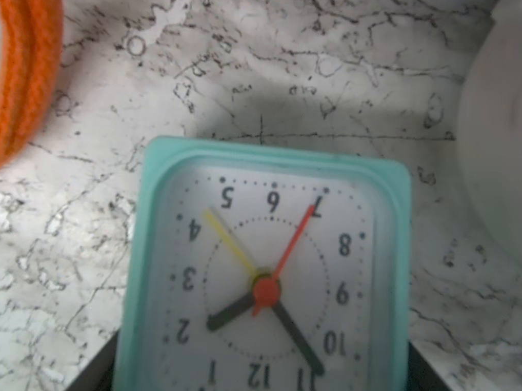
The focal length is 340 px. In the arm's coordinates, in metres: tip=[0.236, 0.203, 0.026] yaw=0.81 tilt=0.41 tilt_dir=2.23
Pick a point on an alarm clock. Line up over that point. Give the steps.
Alarm clock: pixel (259, 297)
Spot straight below the gripper: (264, 344)
Gap right in the picture ≈ -0.002 m
Gap up in the picture ≈ 0.021 m
Picture right, in the arm's axes = (cos(yaw), sin(yaw)) = (cos(0.81), sin(0.81)) = (0.689, 0.724)
Picture up, in the arm's axes = (-sin(yaw), cos(yaw)) = (-0.724, 0.689)
Move = gap right × picture right + gap up × picture up = -0.002 × (0.689, 0.724) + 0.021 × (-0.724, 0.689) = (-0.017, 0.013) m
Target = tip + move = (0.236, 0.203) + (-0.017, 0.013) = (0.219, 0.216) m
Distance to move = √((-0.017)² + 0.013²) = 0.021 m
Lined up to begin with (within 0.02 m)? 0.021 ≥ 0.02, so no
